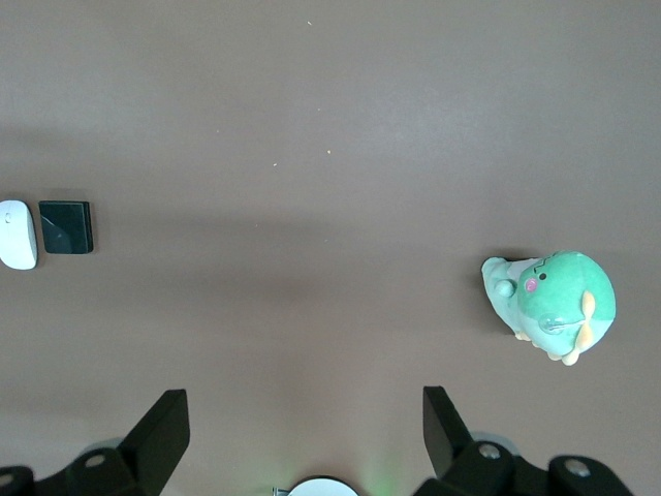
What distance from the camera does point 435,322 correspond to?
63.3 centimetres

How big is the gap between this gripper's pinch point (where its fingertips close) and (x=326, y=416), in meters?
0.563

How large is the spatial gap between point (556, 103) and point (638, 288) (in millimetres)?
307

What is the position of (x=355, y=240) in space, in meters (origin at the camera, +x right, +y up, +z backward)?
(0.035, 0.014, -0.614)

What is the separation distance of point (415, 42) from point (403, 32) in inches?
0.87

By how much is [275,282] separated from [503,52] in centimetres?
46.9

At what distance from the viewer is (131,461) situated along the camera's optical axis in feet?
0.368

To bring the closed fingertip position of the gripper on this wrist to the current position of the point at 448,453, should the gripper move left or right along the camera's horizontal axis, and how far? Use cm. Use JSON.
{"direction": "right", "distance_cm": 4.5}

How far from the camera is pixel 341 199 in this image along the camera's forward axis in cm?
60.2

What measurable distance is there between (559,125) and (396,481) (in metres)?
0.634

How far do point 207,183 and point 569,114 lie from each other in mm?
535

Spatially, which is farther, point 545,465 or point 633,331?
point 545,465

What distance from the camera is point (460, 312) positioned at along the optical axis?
626 mm

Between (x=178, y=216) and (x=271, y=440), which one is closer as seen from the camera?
(x=178, y=216)

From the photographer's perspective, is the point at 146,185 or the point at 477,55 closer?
the point at 477,55

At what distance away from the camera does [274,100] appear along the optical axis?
1.898ft

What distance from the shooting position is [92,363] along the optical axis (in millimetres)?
687

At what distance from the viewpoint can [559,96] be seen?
0.553 m

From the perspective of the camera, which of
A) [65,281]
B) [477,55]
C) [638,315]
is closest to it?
[477,55]

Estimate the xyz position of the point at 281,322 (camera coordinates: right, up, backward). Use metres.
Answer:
(-0.084, -0.119, -0.649)

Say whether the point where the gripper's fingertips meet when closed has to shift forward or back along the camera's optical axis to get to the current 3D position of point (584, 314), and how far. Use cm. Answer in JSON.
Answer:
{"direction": "forward", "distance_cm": 26.7}

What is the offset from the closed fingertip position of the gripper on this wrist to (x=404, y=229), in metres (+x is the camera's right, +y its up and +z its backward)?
(0.119, 0.090, -0.442)

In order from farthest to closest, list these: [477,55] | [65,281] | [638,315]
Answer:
[65,281] > [638,315] > [477,55]

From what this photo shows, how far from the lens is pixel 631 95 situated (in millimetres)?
546

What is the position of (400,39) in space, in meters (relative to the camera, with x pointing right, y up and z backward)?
(0.093, 0.291, -0.551)

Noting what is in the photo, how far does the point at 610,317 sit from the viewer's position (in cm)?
43.7

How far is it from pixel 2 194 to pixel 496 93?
775 mm
